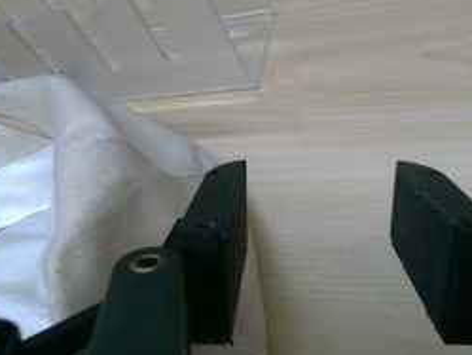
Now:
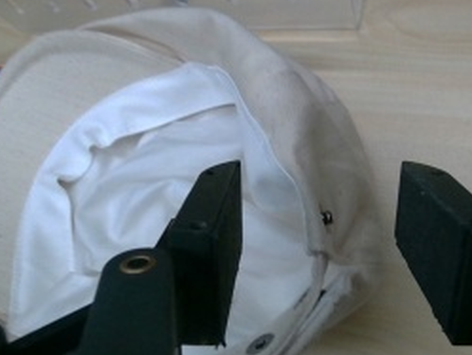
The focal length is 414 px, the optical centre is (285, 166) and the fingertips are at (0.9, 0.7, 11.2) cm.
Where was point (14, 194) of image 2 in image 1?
out of view
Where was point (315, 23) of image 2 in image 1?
[211, 87]
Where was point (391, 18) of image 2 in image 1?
[292, 73]
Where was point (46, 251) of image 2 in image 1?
out of view
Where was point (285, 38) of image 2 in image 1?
[179, 105]
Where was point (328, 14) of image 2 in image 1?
[221, 75]
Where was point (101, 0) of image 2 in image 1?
out of view
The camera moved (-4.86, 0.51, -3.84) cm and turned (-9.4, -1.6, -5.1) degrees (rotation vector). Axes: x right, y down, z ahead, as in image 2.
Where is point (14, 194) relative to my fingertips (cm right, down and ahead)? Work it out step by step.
Match in image 1: out of view, so can't triangulate
Depth: about 23.9 cm
Right of the camera: about -15.8 cm
Down from the camera: about 1.6 cm
Offset = (right, down, depth) - fingertips = (-15.8, 1.6, 23.9) - (0.9, 0.7, 11.2) = (-16.7, 0.9, 12.7) cm
If I closed now, would that point be between the fingertips? no
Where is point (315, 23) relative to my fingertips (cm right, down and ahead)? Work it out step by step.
Match in image 1: (211, 87)
Lens distortion: small
Without the rotation = (211, 87) rotated by (9.4, 1.6, 5.1) degrees = (230, 8)
Shift in x = 230 - 315 = -85 px
Pixels from centre = 230 - 285 = -55 px
Depth = (focal length * move right - pixels from centre * move ahead) / shift = (414 * (-4.86) - (-55) * (-3.84)) / (-85) = (-2012.04 - 211.2) / (-85) = -2223.24 / (-85) = 26.2 cm
Right of the camera = (x - centre x) * depth / focal length = (315 - 285) * 26.2 / 414 = 1.9 cm
Down from the camera = (y - centre y) * depth / focal length = (23 - 166) * 26.2 / 414 = -9.0 cm
Offset = (right, down, depth) - fingertips = (1.9, -9.0, 26.2) - (0.9, 0.7, 11.2) = (1.0, -9.7, 15.0) cm
If I closed now, would that point be between the fingertips? no
